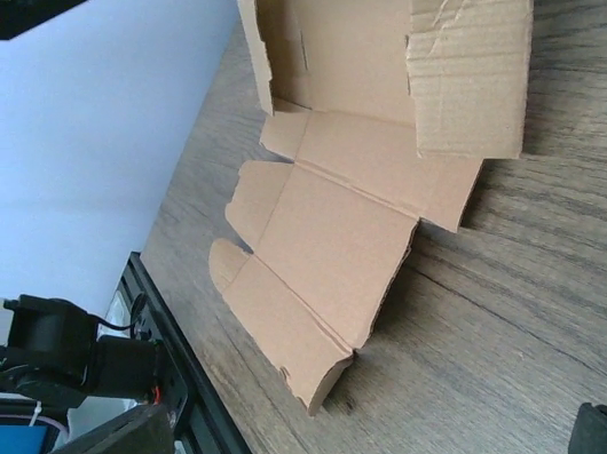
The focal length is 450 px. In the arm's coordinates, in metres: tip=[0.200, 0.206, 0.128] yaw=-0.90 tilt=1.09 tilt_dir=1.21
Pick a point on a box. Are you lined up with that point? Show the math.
Box: at (391, 93)
Going straight down, the gripper lands at: (587, 448)
Gap right in the image ≈ -0.076 m
Gap up in the image ≈ 0.221 m
Image right, in the arm's axes = (cos(yaw), sin(yaw)) = (cos(-0.90), sin(-0.90)) = (0.622, -0.783)
Image up, in the arm's axes = (-sin(yaw), cos(yaw)) = (0.783, 0.622)
Move = gap right · image right + gap up · image up = -0.076 · (0.622, -0.783) + 0.221 · (0.783, 0.622) = (0.126, 0.197) m
Goal = tip + move = (0.200, 0.206) + (0.126, 0.197) = (0.326, 0.403) m
Length of the move = √(0.126² + 0.197²) = 0.234 m
Lined up (within 0.02 m)? 0.234 ≥ 0.02, so no
